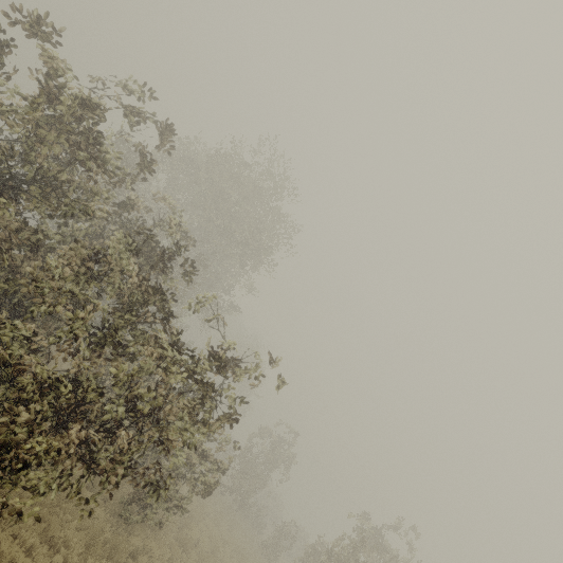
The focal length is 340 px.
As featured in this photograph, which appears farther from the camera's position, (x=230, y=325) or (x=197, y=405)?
(x=230, y=325)

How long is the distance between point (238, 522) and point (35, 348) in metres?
24.4

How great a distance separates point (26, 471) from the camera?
5.05m

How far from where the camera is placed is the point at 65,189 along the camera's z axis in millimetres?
7476

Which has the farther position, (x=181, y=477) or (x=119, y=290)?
(x=181, y=477)

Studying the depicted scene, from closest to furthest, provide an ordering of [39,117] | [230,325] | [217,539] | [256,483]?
1. [39,117]
2. [217,539]
3. [256,483]
4. [230,325]

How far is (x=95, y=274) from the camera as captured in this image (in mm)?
6688

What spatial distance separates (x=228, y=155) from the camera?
65.1 ft

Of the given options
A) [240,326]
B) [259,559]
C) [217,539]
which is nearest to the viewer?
[217,539]

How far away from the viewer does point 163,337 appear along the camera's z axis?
630 centimetres

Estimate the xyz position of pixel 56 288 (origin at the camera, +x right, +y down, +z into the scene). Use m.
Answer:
(-3.79, 0.12, 5.72)

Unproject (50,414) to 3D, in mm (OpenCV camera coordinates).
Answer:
(-3789, 2177, 5497)

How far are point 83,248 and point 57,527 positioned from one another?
606 cm

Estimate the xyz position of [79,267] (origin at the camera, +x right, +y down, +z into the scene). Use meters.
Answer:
(-3.82, -0.26, 6.44)

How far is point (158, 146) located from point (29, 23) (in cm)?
302

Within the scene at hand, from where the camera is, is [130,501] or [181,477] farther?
[181,477]

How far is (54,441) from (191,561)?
11.2 m

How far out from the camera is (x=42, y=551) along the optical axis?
21.7 feet

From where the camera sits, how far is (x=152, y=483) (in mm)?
6189

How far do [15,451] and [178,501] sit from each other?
23.1ft

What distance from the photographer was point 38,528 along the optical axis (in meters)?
6.86

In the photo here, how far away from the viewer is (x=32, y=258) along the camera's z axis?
8.60m

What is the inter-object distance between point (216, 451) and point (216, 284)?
1518 cm
